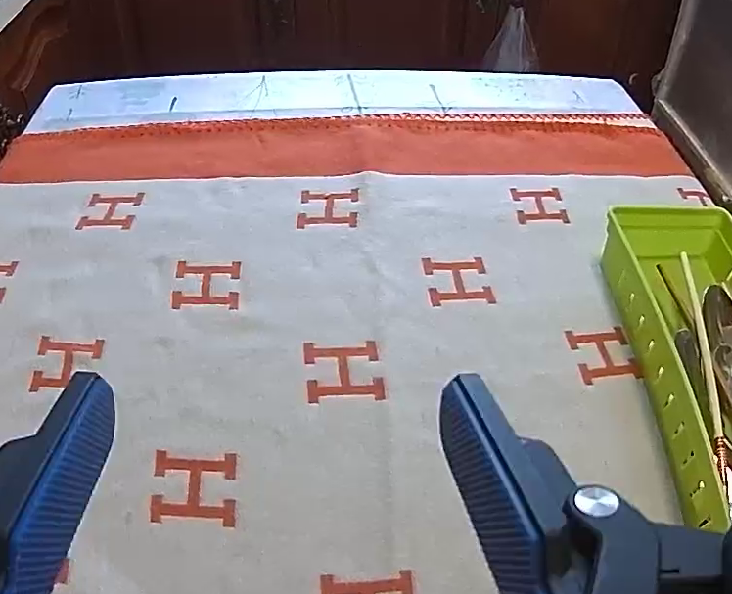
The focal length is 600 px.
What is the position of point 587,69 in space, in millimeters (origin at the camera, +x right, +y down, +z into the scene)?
(424, -404, 1011)

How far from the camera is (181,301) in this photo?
36.6 centimetres

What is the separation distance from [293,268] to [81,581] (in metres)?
0.233

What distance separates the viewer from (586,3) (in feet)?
2.956

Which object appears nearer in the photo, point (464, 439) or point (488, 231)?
point (464, 439)

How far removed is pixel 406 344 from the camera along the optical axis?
1.167 ft

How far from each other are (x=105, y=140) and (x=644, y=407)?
1.537 feet

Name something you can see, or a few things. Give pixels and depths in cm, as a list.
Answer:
- orange-and-cream cloth (257, 289): 37.8 cm

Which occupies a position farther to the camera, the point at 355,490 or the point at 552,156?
the point at 552,156

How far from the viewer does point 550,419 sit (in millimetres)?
326

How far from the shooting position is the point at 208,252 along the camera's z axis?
1.300 ft

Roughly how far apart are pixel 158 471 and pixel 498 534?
0.244 m

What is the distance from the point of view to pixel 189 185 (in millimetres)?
441

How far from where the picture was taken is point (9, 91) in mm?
588

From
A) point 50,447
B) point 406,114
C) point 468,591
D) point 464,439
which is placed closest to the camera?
point 50,447

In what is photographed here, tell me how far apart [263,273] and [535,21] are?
2.593 feet

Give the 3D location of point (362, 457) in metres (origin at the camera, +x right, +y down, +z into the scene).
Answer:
(0.000, 0.083, 0.306)

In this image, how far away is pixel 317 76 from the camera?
573mm
